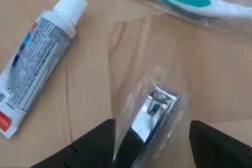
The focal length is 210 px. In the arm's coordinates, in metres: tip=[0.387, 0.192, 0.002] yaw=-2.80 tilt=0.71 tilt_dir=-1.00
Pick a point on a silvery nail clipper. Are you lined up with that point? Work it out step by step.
Silvery nail clipper: pixel (149, 113)
Where the gripper would land if lowered vertically: (158, 129)
Error right in the image ≈ -0.006 m
Error up in the image ≈ 0.008 m
Image right, in the arm's axes = (cos(yaw), sin(yaw)) = (cos(-2.80), sin(-2.80)) = (-0.942, -0.335)
Image up, in the arm's axes = (-sin(yaw), cos(yaw)) = (0.335, -0.942)
Move = error right * image right + error up * image up = -0.006 * (-0.942, -0.335) + 0.008 * (0.335, -0.942) = (0.008, -0.006) m
New position = tip + move = (0.387, 0.192) + (0.008, -0.006) = (0.395, 0.186) m
Distance to move = sqrt(0.008^2 + (-0.006)^2) = 0.010 m
Lined up (within 0.02 m)? 0.010 < 0.02, so yes
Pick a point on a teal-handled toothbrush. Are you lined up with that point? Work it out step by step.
Teal-handled toothbrush: pixel (191, 2)
Where the gripper would land if lowered vertically: (158, 129)
Error right in the image ≈ 0.023 m
Error up in the image ≈ 0.077 m
Image right, in the arm's axes = (cos(yaw), sin(yaw)) = (cos(-2.80), sin(-2.80)) = (-0.942, -0.335)
Image up, in the arm's axes = (-sin(yaw), cos(yaw)) = (0.335, -0.942)
Move = error right * image right + error up * image up = 0.023 * (-0.942, -0.335) + 0.077 * (0.335, -0.942) = (0.004, -0.080) m
New position = tip + move = (0.387, 0.192) + (0.004, -0.080) = (0.391, 0.112) m
Distance to move = sqrt(0.004^2 + (-0.080)^2) = 0.080 m
Lined up (within 0.02 m)? 0.080 >= 0.02, so no
